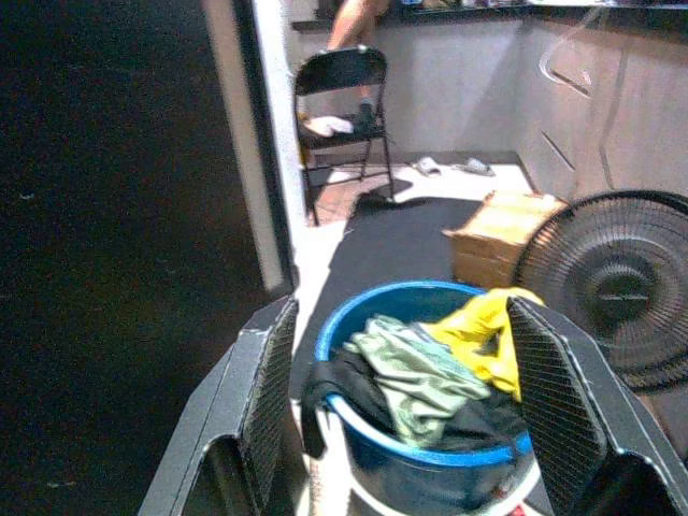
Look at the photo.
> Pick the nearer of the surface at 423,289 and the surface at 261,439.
the surface at 261,439
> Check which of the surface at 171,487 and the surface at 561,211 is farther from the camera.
the surface at 561,211
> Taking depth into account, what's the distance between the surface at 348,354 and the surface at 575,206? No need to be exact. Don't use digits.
four hundred twenty millimetres
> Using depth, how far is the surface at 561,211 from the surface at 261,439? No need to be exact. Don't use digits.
seven hundred twenty-four millimetres
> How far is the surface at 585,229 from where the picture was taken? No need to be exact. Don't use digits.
six hundred ninety-seven millimetres
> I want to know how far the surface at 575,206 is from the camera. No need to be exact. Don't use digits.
six hundred ninety millimetres
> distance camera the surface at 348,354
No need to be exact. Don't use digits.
six hundred fifteen millimetres
